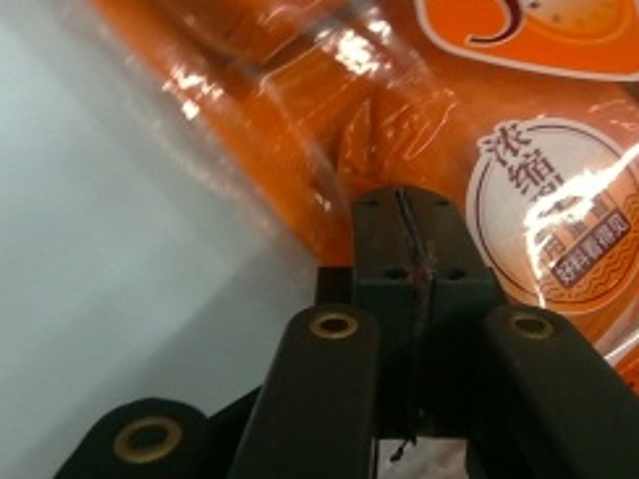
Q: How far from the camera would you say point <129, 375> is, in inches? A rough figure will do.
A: 4 inches
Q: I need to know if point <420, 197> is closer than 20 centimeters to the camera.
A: yes
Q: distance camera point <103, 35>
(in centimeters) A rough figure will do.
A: 10 centimeters
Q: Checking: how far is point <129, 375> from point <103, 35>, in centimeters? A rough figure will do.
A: 6 centimeters
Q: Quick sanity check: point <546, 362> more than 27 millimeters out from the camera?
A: yes
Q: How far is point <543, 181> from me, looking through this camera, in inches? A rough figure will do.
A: 4 inches
